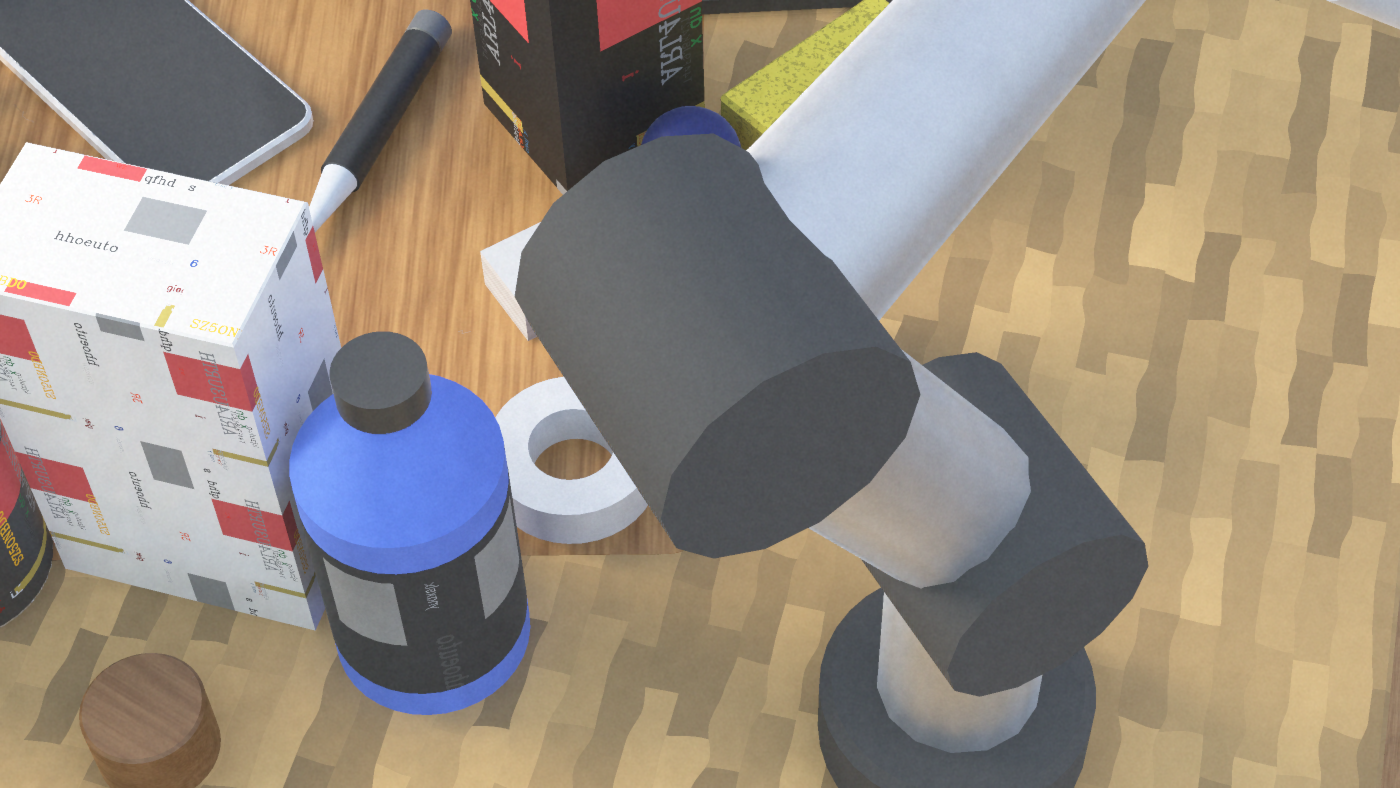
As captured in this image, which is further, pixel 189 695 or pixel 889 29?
pixel 189 695

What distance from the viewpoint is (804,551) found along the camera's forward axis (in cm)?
88.0

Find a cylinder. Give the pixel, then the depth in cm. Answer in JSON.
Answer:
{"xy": [150, 723], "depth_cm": 80.8}

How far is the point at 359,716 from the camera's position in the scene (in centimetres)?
84.3

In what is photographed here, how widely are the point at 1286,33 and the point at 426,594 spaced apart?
47.5 cm

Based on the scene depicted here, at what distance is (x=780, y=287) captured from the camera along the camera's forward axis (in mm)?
555

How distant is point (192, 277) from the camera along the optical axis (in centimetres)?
74.6

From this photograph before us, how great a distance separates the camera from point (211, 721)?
0.822 meters

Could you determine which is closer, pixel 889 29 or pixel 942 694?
pixel 889 29

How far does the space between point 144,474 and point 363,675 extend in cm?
10.2

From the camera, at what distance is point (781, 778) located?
825 mm

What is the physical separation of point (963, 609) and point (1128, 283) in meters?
0.298

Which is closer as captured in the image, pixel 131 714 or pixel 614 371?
pixel 614 371

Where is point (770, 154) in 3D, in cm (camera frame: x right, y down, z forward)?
(1.8, -6.0, 60.5)

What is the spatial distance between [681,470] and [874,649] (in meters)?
0.282

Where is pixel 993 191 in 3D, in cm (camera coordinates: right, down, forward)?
(11.9, -8.2, 98.1)

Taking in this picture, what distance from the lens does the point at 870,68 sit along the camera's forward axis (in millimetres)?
629

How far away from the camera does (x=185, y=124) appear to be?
1001 mm
